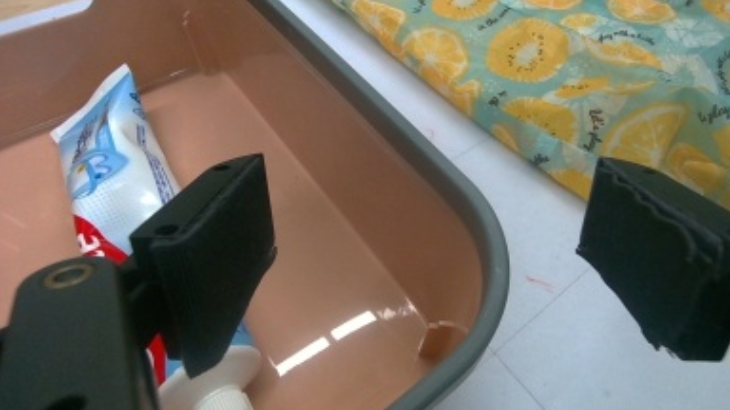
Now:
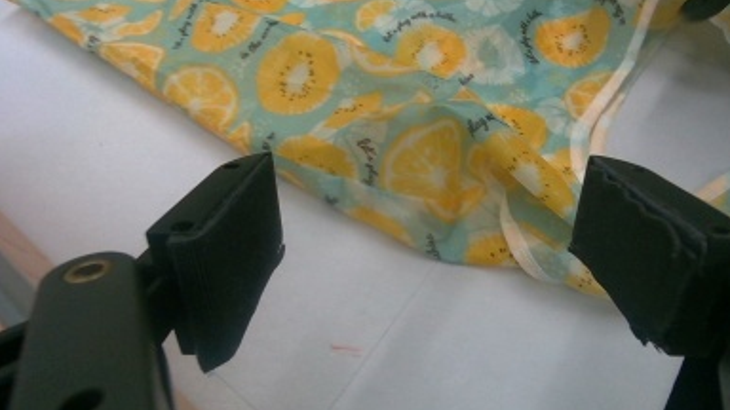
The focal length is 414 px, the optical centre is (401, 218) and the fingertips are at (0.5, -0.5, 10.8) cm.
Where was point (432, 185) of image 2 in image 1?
[650, 160]
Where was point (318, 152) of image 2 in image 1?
[547, 114]
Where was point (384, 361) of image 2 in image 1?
[575, 301]
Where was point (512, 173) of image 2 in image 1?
out of view
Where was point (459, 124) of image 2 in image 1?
[699, 109]
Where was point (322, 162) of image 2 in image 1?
[548, 122]
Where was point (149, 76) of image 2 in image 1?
[392, 29]
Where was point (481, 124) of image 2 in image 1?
[724, 111]
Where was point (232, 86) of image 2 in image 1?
[464, 50]
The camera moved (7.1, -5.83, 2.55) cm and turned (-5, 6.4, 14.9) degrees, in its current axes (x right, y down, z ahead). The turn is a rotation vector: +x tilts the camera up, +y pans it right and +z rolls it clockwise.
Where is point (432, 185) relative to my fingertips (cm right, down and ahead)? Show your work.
Match in image 1: (650, 160)
Lens distortion: small
Corrected for the turn = (650, 160) rotated by (5, -6.4, -14.9) degrees = (569, 73)
Disparity in x = 569 − 432 = 137 px
Pixels from centre = 569 − 401 = 168 px
Depth = (focal length × move right − pixels from centre × move ahead) ÷ disparity = (414 × 7.1 − 168 × 2.55) ÷ 137 = (2939.4 − 428.4) ÷ 137 = 2511 ÷ 137 = 18.3 cm
Right of the camera = (x − centre x) × depth ÷ focal length = (432 − 401) × 18.3 ÷ 414 = 1.4 cm
Down from the camera = (y − centre y) × depth ÷ focal length = (185 − 218) × 18.3 ÷ 414 = -1.5 cm
From the fingertips = (right, down, depth) − fingertips = (1.4, -1.5, 18.3) − (0.5, -0.5, 10.8) = (0.9, -1.0, 7.5) cm
Between the fingers? no
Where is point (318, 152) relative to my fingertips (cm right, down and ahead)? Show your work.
Match in image 1: (547, 114)
Lens distortion: small
Corrected for the turn = (547, 114) rotated by (5, -6.4, -14.9) degrees = (465, 50)
Disparity in x = 465 − 318 = 147 px
Pixels from centre = 465 − 401 = 64 px
Depth = (focal length × move right − pixels from centre × move ahead) ÷ disparity = (414 × 7.1 − 64 × 2.55) ÷ 147 = (2939.4 − 163.2) ÷ 147 = 2776.2 ÷ 147 = 18.9 cm
Right of the camera = (x − centre x) × depth ÷ focal length = (318 − 401) × 18.9 ÷ 414 = -3.8 cm
Down from the camera = (y − centre y) × depth ÷ focal length = (152 − 218) × 18.9 ÷ 414 = -3.0 cm
From the fingertips = (right, down, depth) − fingertips = (-3.8, -3.0, 18.9) − (0.5, -0.5, 10.8) = (-4.3, -2.5, 8.1) cm
Between the fingers? no
